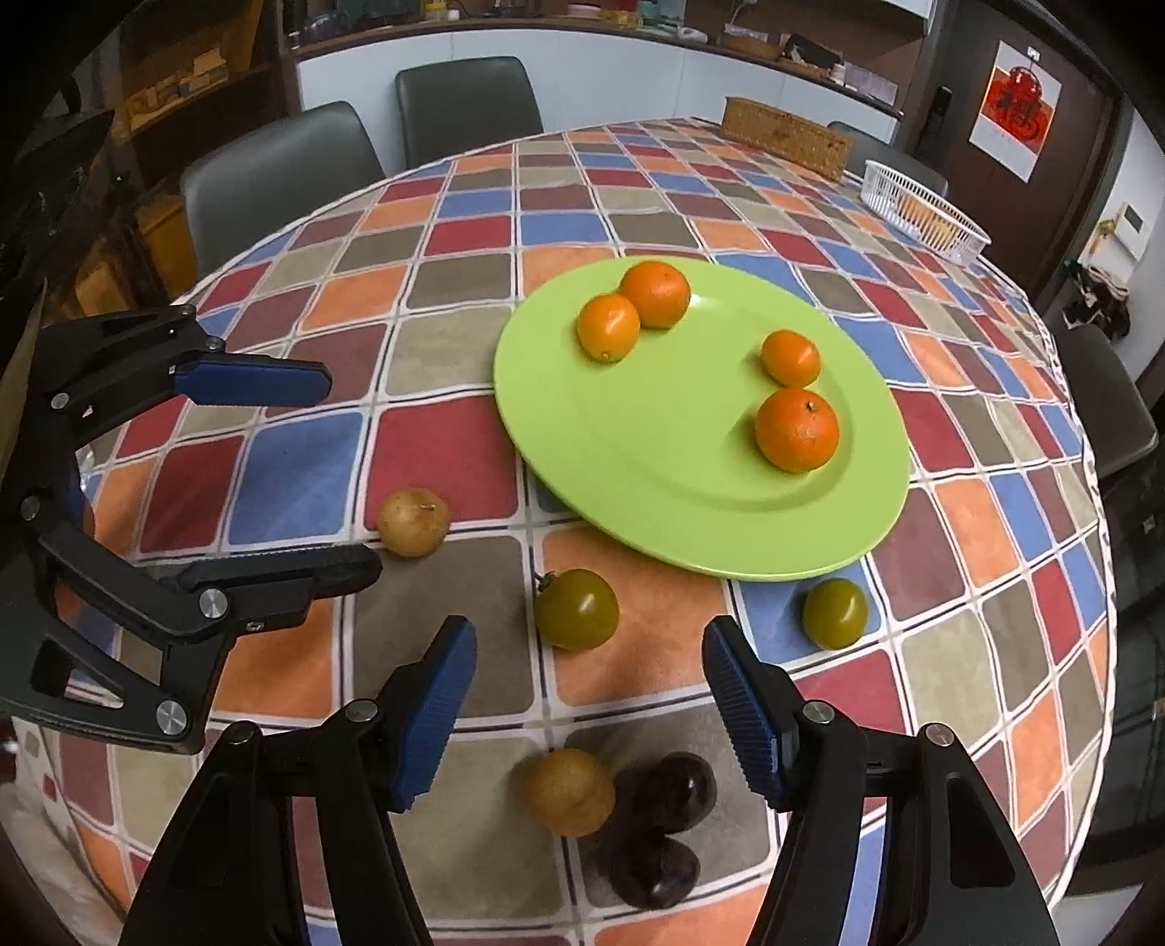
Q1. Vertical direction only, in the image: which way is the green fruit at pixel x=576, y=605 from the green plate at pixel x=645, y=442, up or down?
A1. Down

Q2. the move from the green plate at pixel x=645, y=442 to the small tan fruit at pixel x=414, y=517 in camera left/right, up/down, forward/back? A rough figure will do.
A2. Left by 9 centimetres, then down by 3 centimetres, then back by 5 centimetres

Q3. width of the green fruit at pixel x=576, y=605 more than 4 centimetres? Answer yes or no.
A3. No

